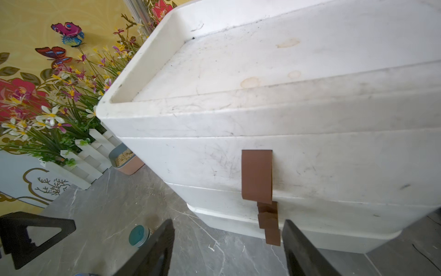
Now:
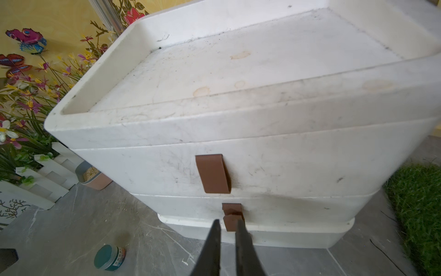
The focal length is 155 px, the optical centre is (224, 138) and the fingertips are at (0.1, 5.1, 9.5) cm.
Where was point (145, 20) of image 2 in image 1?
[180, 9]
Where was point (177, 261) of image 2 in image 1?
[203, 246]
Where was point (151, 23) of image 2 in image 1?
[187, 12]
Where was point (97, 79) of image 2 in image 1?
[139, 69]
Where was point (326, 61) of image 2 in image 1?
[401, 48]
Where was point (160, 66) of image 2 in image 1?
[197, 56]
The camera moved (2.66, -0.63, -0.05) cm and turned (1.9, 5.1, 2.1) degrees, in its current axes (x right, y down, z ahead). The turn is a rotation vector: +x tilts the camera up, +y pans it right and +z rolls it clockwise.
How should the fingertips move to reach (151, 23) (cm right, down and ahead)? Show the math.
Same point in image 1: (187, 12)
Lens distortion: small
Corrected for the turn = (187, 12) rotated by (-1.9, -5.1, -2.1) degrees = (169, 19)
Parallax in x = 169 − 151 = 18 px
Pixels from centre = 169 − 224 = -55 px
Depth = (focal length × move right − pixels from centre × move ahead) ÷ parallax = (155 × 2.66 − (-55) × (-0.05)) ÷ 18 = (412.3 − 2.75) ÷ 18 = 409.55 ÷ 18 = 22.8 cm
Right of the camera ≈ -10.8 cm
Down from the camera ≈ -15.9 cm
Offset = (right, down, depth) − fingertips = (-10.8, -15.9, 22.8) − (0.1, 5.1, 9.5) = (-10.9, -21.0, 13.3) cm
Between the fingers? no
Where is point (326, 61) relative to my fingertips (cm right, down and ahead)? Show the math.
Same point in image 1: (401, 48)
Lens distortion: small
Corrected for the turn = (401, 48) rotated by (-1.9, -5.1, -2.1) degrees = (367, 57)
Parallax in x = 367 − 326 = 41 px
Pixels from centre = 367 − 224 = 143 px
Depth = (focal length × move right − pixels from centre × move ahead) ÷ parallax = (155 × 2.66 − 143 × (-0.05)) ÷ 41 = (412.3 − (-7.15)) ÷ 41 = 419.45 ÷ 41 = 10.2 cm
Right of the camera ≈ 6.7 cm
Down from the camera ≈ -4.8 cm
Offset = (right, down, depth) − fingertips = (6.7, -4.8, 10.2) − (0.1, 5.1, 9.5) = (6.6, -9.9, 0.7) cm
Between the fingers? no
